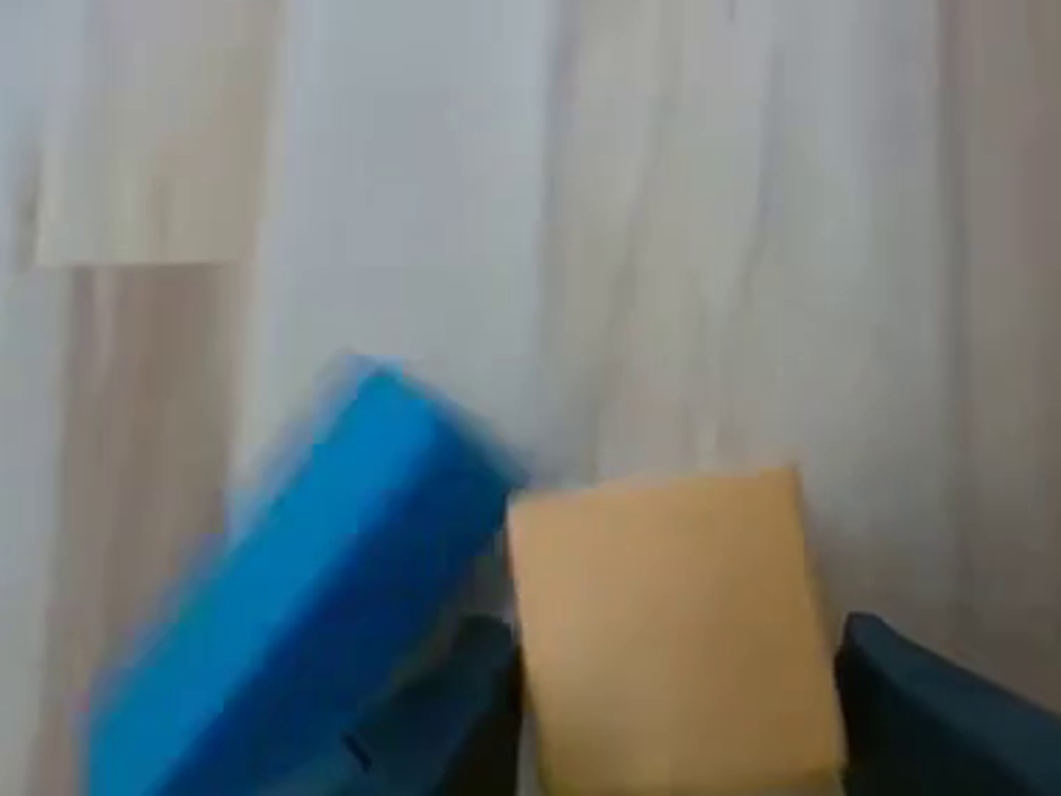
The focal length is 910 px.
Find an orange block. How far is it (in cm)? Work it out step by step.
Position in the image: (671, 610)
Endpoints: (656, 484), (696, 794)
Size in pixels = sqrt((696 - 656)**2 + (794 - 484)**2) = 313 px
Actual size ~ 3.1 cm
Depth = focal length * actual size / size in pixels = 910 * 3.1 / 313 = 9.0 cm
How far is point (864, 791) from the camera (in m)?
0.094
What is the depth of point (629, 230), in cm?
12.3
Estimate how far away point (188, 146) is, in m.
0.138
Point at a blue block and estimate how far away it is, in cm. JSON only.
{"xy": [316, 601], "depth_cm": 10.2}
